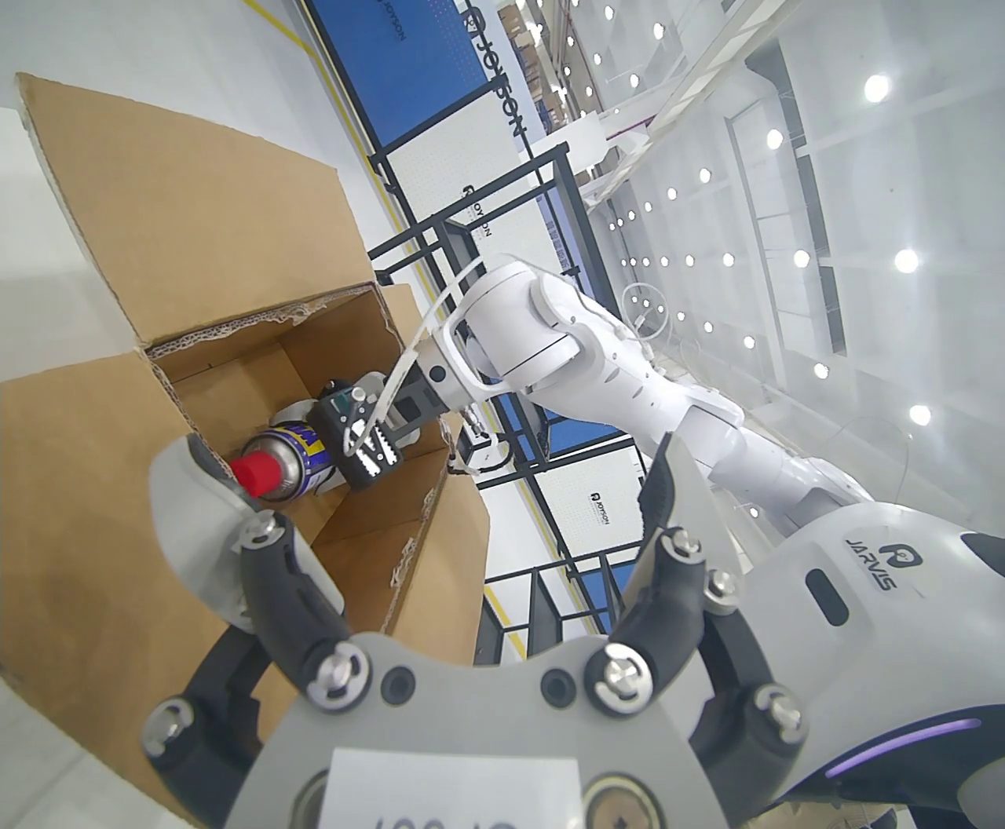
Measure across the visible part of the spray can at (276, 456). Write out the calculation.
Real size ~ 6.1 cm
Edge pixels: (260, 433), (302, 494)
Size in pixels = sqrt((302 - 260)**2 + (494 - 433)**2) = 74 px
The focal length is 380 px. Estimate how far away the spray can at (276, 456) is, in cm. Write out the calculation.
Depth = focal length * real size / size in pixels = 380 * 6.1 / 74 = 31.3 cm
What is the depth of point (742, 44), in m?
3.289
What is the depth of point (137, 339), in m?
0.164
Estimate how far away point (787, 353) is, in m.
4.594
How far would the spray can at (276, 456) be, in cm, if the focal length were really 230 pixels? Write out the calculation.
Depth = focal length * real size / size in pixels = 230 * 6.1 / 74 = 19.0 cm
